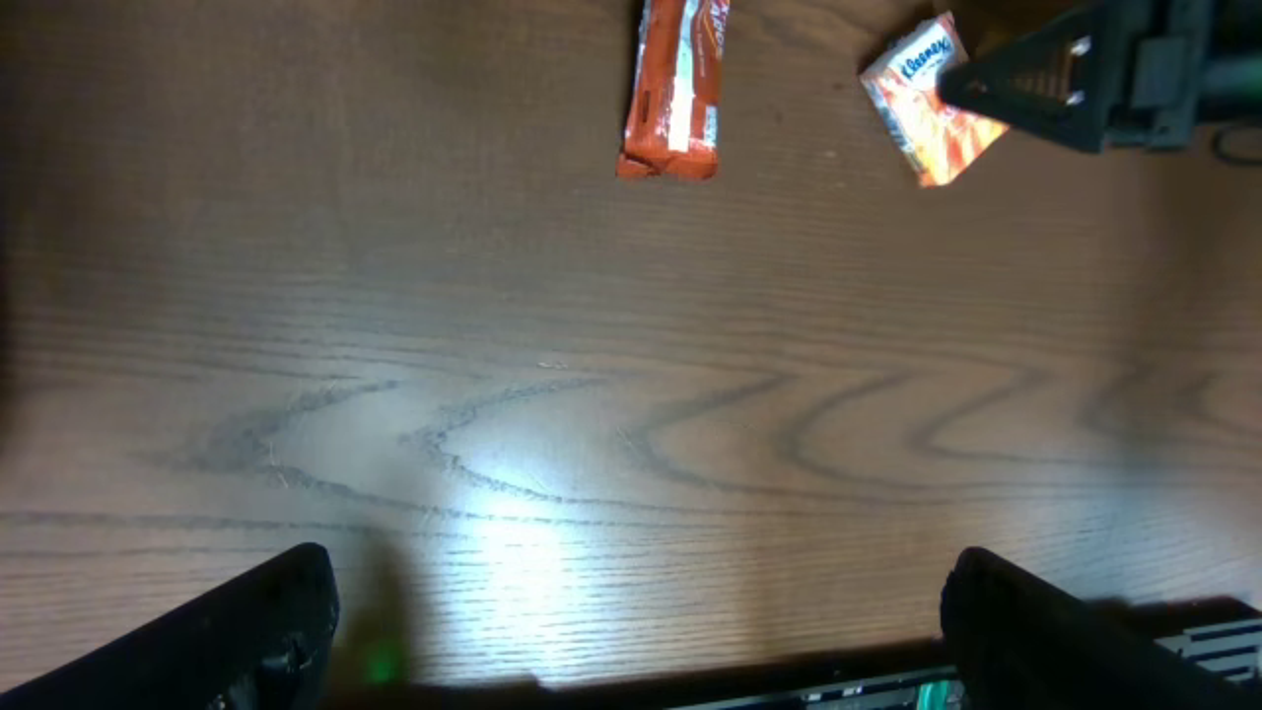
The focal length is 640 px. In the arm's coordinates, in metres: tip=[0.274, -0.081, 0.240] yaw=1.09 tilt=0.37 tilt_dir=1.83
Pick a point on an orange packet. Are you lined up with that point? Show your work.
Orange packet: at (673, 121)
Where the gripper would land: (498, 321)
Offset right in the picture ≈ 0.083 m
Offset up in the picture ≈ 0.100 m
Picture right, in the arm's axes = (cos(yaw), sin(yaw)) = (cos(1.09), sin(1.09)) = (0.462, 0.887)
Picture up, in the arm's axes = (-sin(yaw), cos(yaw)) = (-0.887, 0.462)
Move = offset right × picture right + offset up × picture up = 0.083 × (0.462, 0.887) + 0.100 × (-0.887, 0.462) = (-0.050, 0.120) m
Target = tip + move = (0.274, -0.081) + (-0.050, 0.120) = (0.224, 0.039) m
Length of the move = √((-0.050)² + 0.120²) = 0.130 m
Lined up (within 0.02 m)? 0.130 ≥ 0.02, so no
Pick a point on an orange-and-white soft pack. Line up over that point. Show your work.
Orange-and-white soft pack: at (943, 135)
Where the gripper would land: (498, 321)
Offset right in the picture ≈ 0.238 m
Offset up in the picture ≈ 0.101 m
Picture right, in the arm's axes = (cos(yaw), sin(yaw)) = (cos(1.09), sin(1.09)) = (0.462, 0.887)
Picture up, in the arm's axes = (-sin(yaw), cos(yaw)) = (-0.887, 0.462)
Move = offset right × picture right + offset up × picture up = 0.238 × (0.462, 0.887) + 0.101 × (-0.887, 0.462) = (0.020, 0.258) m
Target = tip + move = (0.274, -0.081) + (0.020, 0.258) = (0.294, 0.177) m
Length of the move = √(0.020² + 0.258²) = 0.259 m
Lined up already (within 0.02 m)? 0.259 ≥ 0.02, so no
